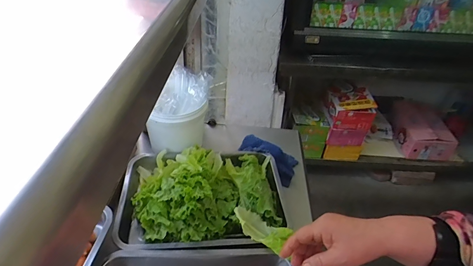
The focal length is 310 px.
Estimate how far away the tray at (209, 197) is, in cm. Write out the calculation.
Endpoints: (120, 199), (279, 194)
Real size ~ 34.2 cm
Apparent size = sqrt((279 - 120)**2 + (199 - 194)**2) = 159 px
Distance from the camera = focal length * real size / apparent size = 310 * 34.2 / 159 = 66.7 cm
